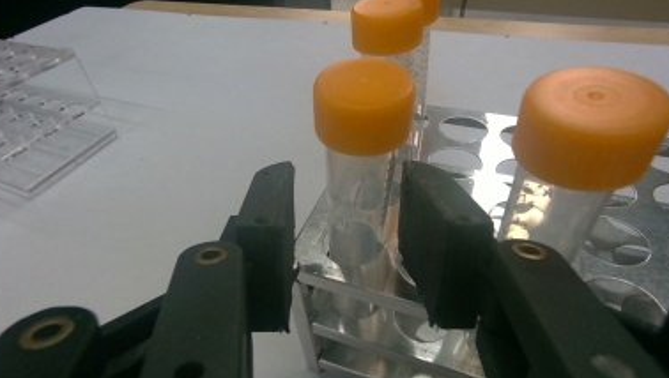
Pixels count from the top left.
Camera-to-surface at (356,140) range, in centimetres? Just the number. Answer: 7.5
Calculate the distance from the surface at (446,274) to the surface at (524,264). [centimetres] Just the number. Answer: 1.4
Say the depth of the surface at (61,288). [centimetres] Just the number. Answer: 19.7
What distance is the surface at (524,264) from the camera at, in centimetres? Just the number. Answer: 6.7
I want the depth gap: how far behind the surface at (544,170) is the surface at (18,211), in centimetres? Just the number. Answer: 18.1
